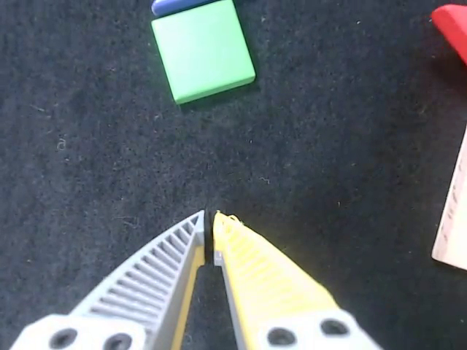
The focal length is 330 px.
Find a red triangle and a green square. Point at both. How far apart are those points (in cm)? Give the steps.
Red triangle: pixel (452, 30), depth ≈ 14.6 cm
Green square: pixel (202, 50), depth ≈ 15.0 cm
Gap across the image ≈ 11.1 cm
Depth gap = 15.0 - 14.6 = 0.4 cm
Total distance = √(gap across the image² + depth gap²) = √(11.1² + 0.4²) = 11.1 cm
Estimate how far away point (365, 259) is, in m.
0.152
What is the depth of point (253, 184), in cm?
15.6
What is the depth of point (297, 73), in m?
0.159
